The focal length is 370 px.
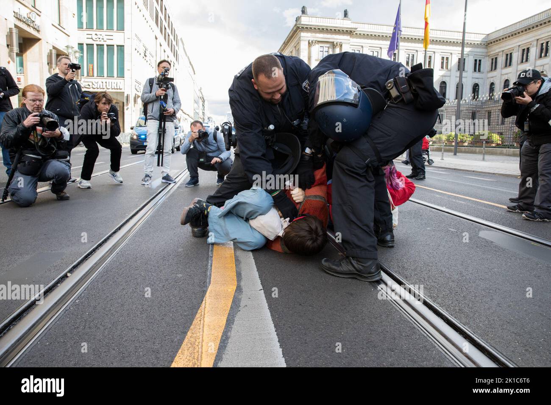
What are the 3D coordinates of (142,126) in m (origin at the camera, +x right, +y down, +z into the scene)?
(-7.04, -4.04, 19.62)

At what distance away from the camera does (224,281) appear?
252cm

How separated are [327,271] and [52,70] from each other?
88.8 ft

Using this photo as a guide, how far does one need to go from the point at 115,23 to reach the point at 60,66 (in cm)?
3586

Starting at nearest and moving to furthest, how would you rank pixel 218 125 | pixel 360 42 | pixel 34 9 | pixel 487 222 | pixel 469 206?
pixel 487 222
pixel 469 206
pixel 218 125
pixel 34 9
pixel 360 42

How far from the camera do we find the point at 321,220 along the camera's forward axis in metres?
3.29

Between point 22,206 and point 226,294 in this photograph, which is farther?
point 22,206

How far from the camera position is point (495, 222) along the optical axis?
442 cm

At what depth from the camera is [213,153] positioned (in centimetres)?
739

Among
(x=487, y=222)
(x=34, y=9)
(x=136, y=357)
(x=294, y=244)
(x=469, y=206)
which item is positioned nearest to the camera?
(x=136, y=357)

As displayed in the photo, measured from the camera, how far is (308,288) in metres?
2.45

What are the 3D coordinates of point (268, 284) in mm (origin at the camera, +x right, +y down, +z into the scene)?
(-47, 551, 2496)

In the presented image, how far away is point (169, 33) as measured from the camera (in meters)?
61.7

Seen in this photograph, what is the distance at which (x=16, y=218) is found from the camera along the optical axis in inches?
168

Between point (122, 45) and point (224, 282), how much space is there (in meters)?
40.8

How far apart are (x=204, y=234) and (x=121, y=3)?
40.8 m

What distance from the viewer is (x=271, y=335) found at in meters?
1.84

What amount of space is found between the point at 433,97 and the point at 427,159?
15817 mm

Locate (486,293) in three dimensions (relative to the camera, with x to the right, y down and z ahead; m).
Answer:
(1.35, 0.58, 2.38)

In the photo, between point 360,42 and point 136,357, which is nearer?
point 136,357

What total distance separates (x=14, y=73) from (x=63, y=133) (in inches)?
702

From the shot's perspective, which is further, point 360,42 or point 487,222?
point 360,42

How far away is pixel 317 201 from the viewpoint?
3.29m
